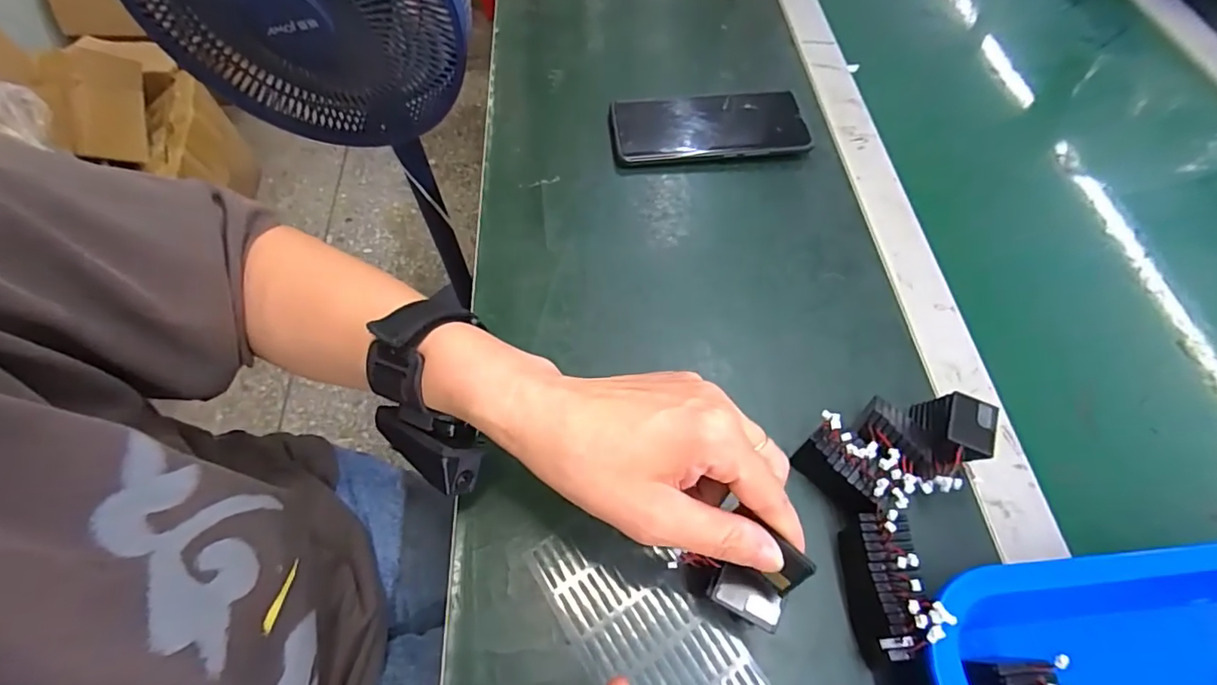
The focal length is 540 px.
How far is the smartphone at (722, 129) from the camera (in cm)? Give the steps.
Opposite edges: (611, 137), (806, 124)
Real size across the line of sight ≈ 16.9 cm
Size in the image = sqrt((806 - 611)^2 + (137 - 124)^2) = 195 px
Depth = focal length * real size / size in the image = 540 * 16.9 / 195 = 46.8 cm
